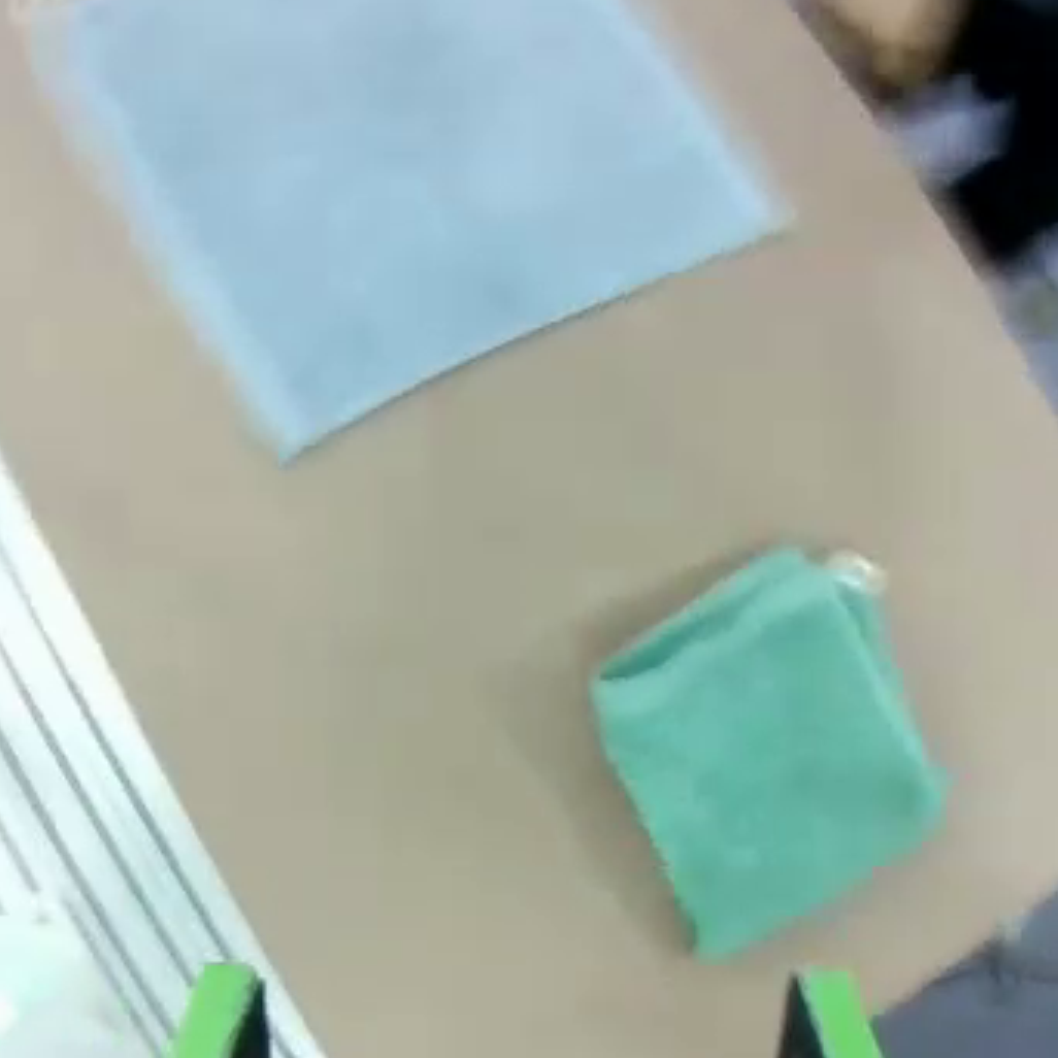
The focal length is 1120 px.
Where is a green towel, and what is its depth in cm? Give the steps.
Location: (762, 744)
Endpoints: (704, 596), (839, 895)
Apparent size = sqrt((839 - 704)**2 + (895 - 596)**2) = 328 px
Physical size ~ 18.5 cm
Depth = focal length * physical size / apparent size = 1120 * 18.5 / 328 = 63.2 cm
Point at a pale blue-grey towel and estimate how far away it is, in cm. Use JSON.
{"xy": [391, 150], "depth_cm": 59.9}
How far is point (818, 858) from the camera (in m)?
0.607
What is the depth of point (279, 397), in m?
0.583
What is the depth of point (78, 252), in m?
0.563
